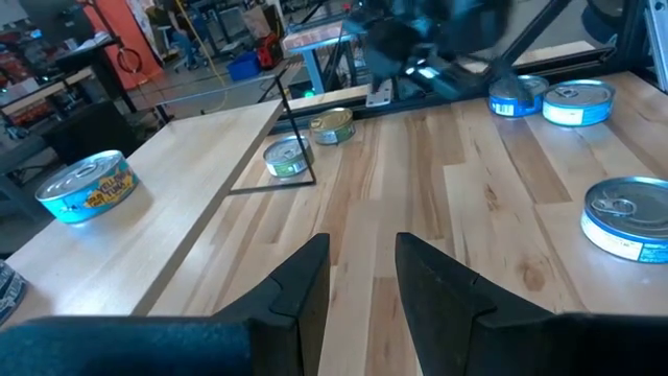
### Could you tell me the width of the gold-lidded can near 332,126 (inches)? Answer in JSON.
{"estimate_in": 3.0}

### In this image, which is closer: the silver-lidded tin near 624,213 or the silver lid near 578,93? Answer in JSON.
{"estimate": "silver-lidded tin"}

